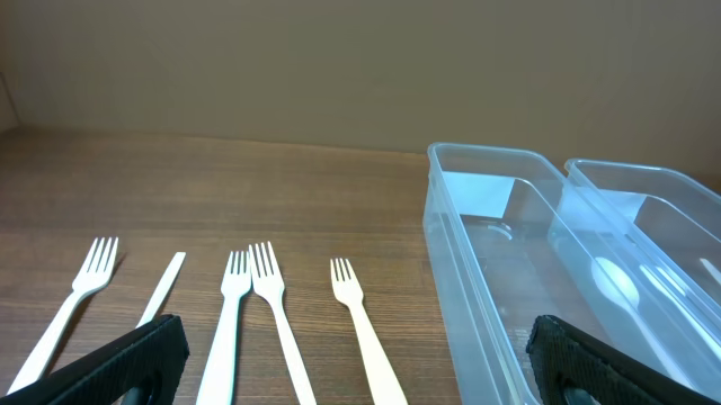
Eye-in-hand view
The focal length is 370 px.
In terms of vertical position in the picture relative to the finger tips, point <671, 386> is further down.
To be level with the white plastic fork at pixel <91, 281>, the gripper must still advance 19 centimeters.
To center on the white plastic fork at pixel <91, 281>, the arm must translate left.
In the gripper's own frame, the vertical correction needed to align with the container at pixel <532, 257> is 16 centimeters down.
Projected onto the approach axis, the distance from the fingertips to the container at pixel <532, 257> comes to 27 centimeters.
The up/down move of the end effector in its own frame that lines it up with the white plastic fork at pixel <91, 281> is 13 centimeters down.
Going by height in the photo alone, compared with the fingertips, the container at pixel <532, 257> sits higher.
